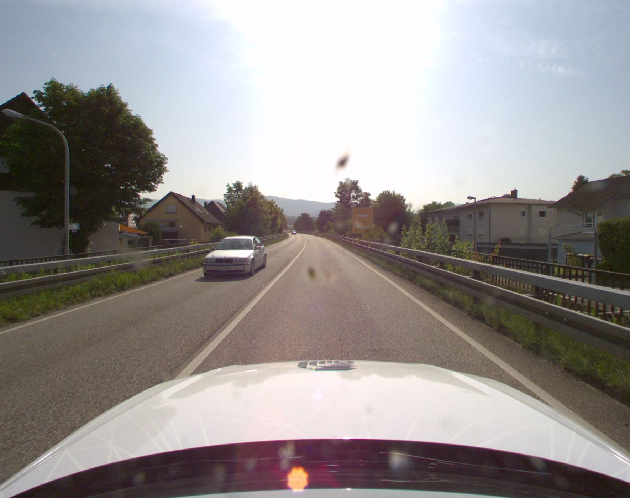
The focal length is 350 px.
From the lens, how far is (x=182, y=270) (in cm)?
1383

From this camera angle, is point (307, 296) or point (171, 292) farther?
point (171, 292)

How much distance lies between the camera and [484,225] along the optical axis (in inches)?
2079

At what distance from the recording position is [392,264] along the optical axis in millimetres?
13303

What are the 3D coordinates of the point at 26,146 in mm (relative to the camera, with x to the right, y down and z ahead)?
(-17255, -6080, 20680)

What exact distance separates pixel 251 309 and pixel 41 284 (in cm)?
450

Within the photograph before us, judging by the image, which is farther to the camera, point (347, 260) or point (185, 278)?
point (347, 260)

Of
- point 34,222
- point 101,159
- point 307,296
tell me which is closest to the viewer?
point 307,296

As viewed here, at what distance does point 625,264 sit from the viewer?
16.8 meters

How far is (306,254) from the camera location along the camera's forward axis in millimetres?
23595

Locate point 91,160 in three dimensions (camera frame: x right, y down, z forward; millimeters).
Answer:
(-13668, -5361, 21173)

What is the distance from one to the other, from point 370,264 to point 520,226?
45.0m

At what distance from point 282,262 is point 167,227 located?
40054mm

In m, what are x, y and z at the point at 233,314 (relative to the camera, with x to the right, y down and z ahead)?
(-1.50, 1.18, 6.50)

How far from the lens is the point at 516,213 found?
2002 inches

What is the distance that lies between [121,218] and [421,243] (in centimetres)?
2101

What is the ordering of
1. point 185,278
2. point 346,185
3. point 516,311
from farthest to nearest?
point 346,185, point 185,278, point 516,311

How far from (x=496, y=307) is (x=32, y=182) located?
24.3m

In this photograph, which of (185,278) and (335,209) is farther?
(335,209)

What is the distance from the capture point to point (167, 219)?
5209 centimetres

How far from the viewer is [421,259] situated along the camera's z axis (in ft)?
35.7

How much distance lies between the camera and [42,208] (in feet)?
71.7

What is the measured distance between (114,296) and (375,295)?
6.43 metres
